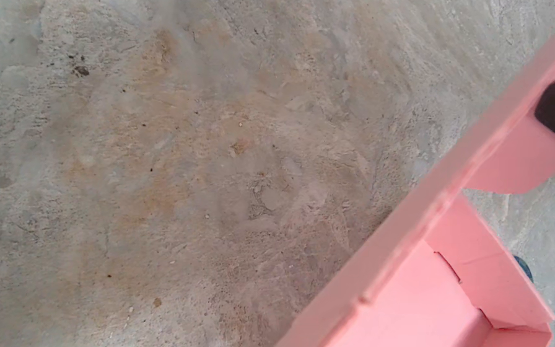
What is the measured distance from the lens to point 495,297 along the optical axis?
25.4cm

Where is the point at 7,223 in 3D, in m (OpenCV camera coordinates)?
(-0.114, 0.020, 0.175)

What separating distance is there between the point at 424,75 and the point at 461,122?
0.046 metres

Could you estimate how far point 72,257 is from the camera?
0.183 metres

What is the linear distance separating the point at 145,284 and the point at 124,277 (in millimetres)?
10

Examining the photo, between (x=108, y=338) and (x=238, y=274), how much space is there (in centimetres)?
6.7

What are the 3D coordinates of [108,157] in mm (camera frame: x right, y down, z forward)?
(-81, -6, 200)

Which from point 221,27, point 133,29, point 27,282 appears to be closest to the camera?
point 27,282

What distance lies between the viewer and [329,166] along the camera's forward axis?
0.258m

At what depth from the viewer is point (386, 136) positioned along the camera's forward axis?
28.6 cm

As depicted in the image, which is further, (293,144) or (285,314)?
(293,144)

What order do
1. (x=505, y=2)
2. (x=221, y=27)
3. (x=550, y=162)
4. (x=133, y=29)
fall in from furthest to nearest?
(x=505, y=2) → (x=221, y=27) → (x=133, y=29) → (x=550, y=162)

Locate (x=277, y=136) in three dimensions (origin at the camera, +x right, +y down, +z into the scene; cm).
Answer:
(-0.1, -1.8, 24.6)

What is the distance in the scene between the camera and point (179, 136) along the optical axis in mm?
218

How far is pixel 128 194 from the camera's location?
200 millimetres

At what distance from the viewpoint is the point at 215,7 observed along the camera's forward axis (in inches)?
9.69

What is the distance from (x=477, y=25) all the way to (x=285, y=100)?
0.207 m

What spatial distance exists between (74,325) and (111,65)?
0.382 feet

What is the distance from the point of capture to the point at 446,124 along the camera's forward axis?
31.6 centimetres

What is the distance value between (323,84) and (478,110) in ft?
0.491

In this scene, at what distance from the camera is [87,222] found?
0.189m

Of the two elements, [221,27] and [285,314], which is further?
[221,27]

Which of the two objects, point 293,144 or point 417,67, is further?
point 417,67
